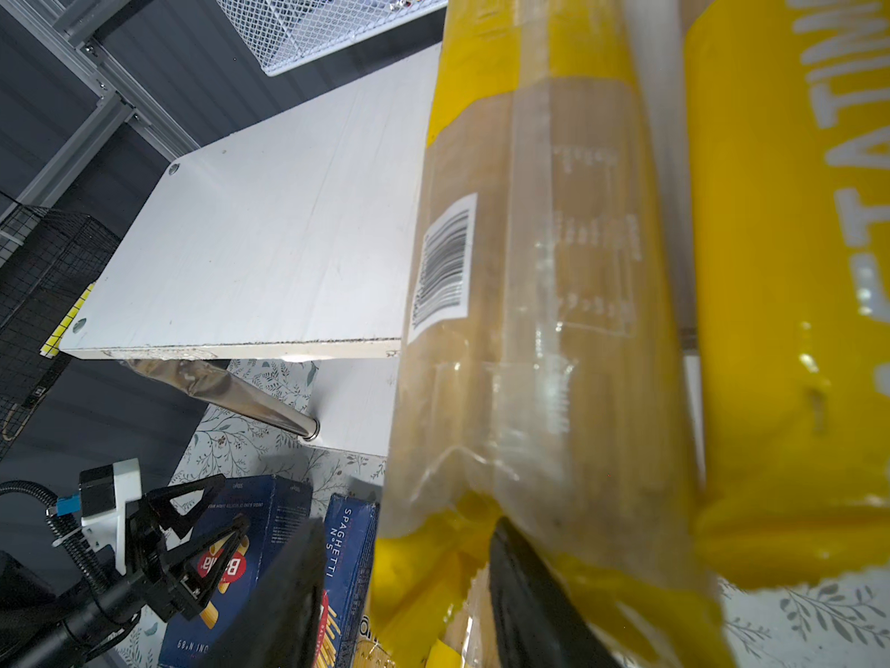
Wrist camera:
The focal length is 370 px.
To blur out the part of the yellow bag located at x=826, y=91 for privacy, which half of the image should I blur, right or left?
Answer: Right
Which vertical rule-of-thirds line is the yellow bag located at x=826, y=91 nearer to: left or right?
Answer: Right
